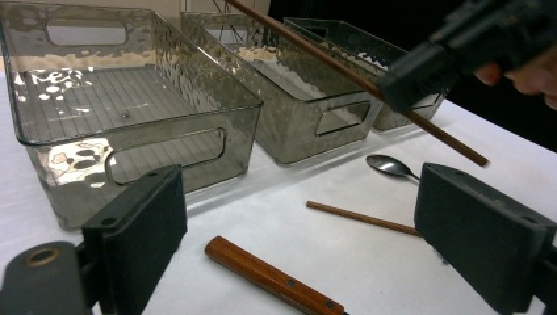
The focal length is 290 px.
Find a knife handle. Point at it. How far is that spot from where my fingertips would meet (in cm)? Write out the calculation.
Where the fingertips would meet: at (302, 176), depth ≈ 11.4 cm
Knife handle: at (226, 253), depth ≈ 19.1 cm
Forward = object depth - fingertip depth = 19.1 - 11.4 = 7.7 cm
Right of the fingertips ≈ -4.4 cm
Down from the fingertips ≈ 5.7 cm
Straight-line distance = √(forward² + right² + down²) = √(7.7² + (-4.4)² + 5.7²) = 10.5 cm
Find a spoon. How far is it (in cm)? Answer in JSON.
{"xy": [384, 163], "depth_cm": 33.4}
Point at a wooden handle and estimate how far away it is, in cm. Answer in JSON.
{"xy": [388, 225], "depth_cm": 25.6}
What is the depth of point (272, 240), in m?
0.221
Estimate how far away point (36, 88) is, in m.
0.308
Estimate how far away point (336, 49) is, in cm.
41.0
